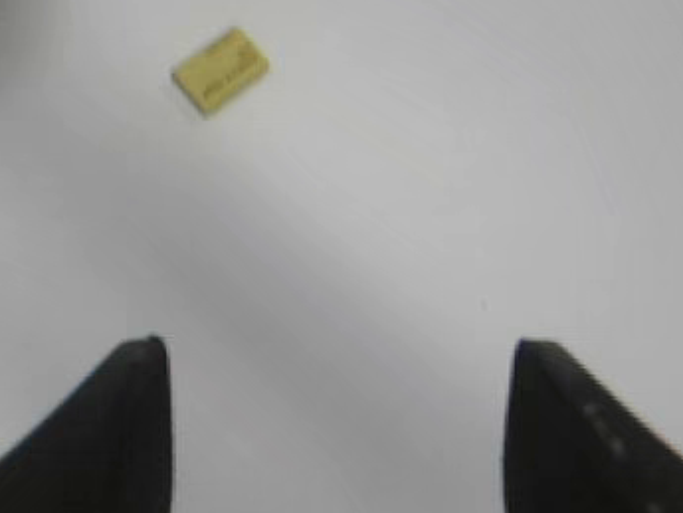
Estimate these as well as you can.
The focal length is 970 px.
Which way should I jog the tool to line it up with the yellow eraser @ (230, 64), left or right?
Left, judging by the image.
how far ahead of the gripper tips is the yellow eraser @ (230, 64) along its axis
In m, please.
Roughly 0.256 m.
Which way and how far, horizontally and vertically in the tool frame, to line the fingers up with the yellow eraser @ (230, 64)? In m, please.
Shift 0.037 m left and 0.029 m down.
